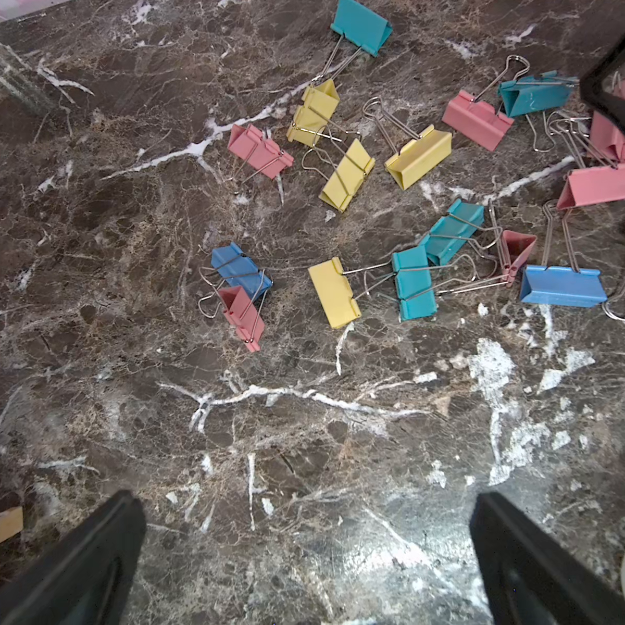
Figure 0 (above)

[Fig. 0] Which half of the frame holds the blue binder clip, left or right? right
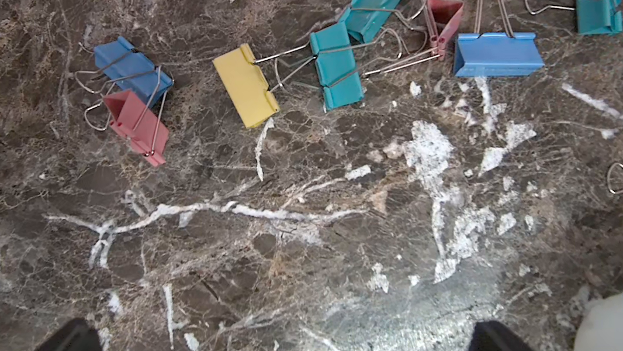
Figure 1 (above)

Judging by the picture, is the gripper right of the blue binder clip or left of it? right
